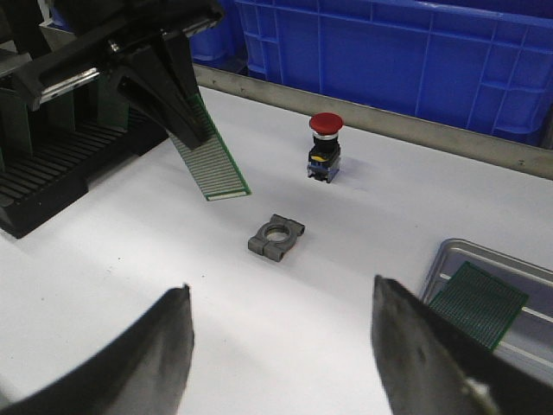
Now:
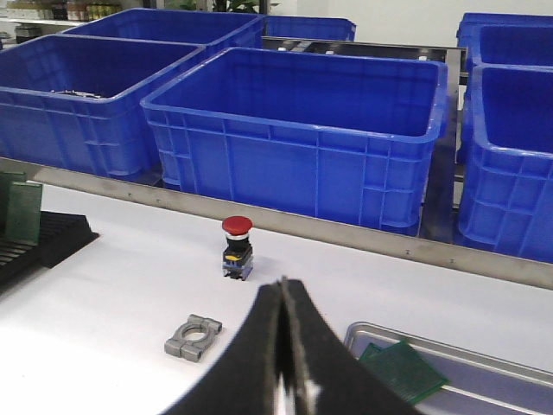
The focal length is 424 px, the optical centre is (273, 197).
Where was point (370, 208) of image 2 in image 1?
[483, 109]
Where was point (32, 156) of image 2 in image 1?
hidden
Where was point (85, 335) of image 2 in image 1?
[174, 224]
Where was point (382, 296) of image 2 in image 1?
[484, 211]
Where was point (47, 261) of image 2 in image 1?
[137, 149]
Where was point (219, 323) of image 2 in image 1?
[302, 226]
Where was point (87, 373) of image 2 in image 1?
[176, 261]
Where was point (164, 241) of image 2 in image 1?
[248, 135]
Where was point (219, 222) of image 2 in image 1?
[306, 118]
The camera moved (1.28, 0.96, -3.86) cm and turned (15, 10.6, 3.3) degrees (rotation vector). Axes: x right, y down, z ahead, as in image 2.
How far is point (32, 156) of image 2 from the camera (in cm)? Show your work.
In image 1: hidden, so can't triangulate
Depth by eye ≈ 79.0 cm
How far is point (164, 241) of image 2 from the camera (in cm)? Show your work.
In image 1: (248, 135)
Lens distortion: small
Corrected for the turn = (248, 135) rotated by (-15, -10.6, -3.3) degrees = (167, 251)
Disparity in y = 251 − 241 = 10 px
Pixels from centre = 251 − 197 = 54 px
Depth = (focal length × move down − pixels from centre × move ahead) / disparity = (424 × 0.96 − 54 × (-3.86)) / 10 = (407.04 − (-208.44)) / 10 = 615.48 / 10 = 61.5 cm
